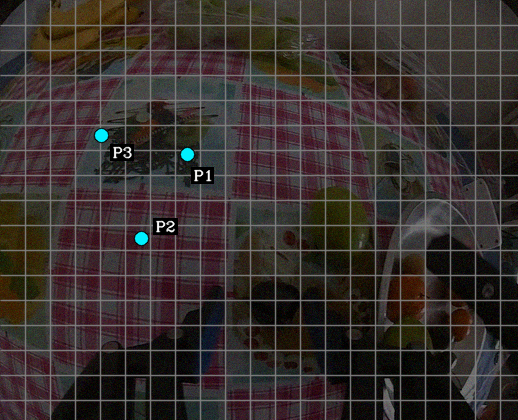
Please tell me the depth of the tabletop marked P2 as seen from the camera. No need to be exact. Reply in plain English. Maybe 12 centimetres.
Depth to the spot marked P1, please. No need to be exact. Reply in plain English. Estimated at 15 centimetres.
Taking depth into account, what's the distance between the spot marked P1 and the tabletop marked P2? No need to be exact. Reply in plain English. Roughly 7 centimetres.
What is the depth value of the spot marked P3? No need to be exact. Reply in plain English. The depth is 14 centimetres.
